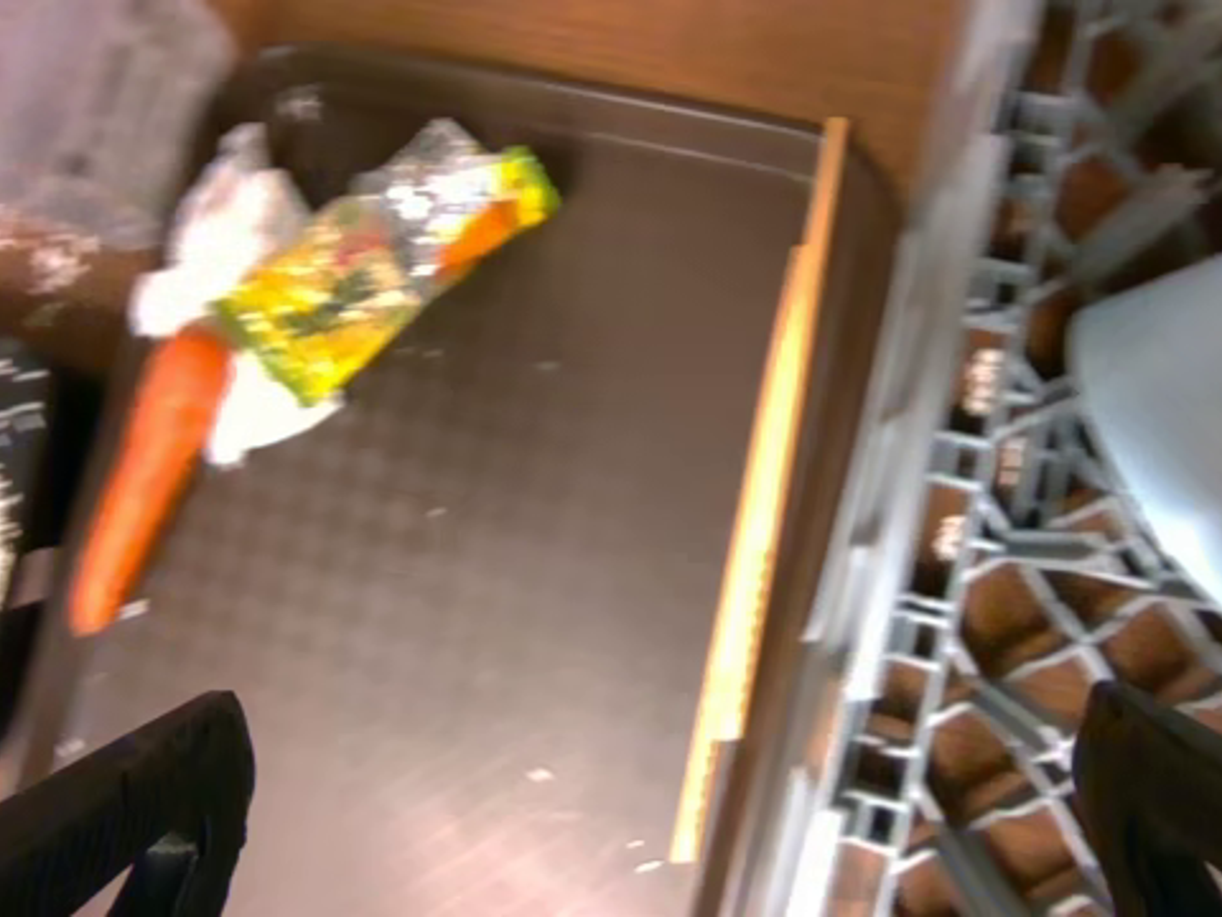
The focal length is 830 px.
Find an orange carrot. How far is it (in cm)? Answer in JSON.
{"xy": [174, 398], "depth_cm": 33.0}
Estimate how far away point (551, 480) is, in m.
0.334
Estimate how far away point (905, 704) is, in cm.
30.4
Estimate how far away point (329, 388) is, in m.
0.338
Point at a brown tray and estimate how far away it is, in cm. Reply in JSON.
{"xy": [436, 582], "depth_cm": 33.6}
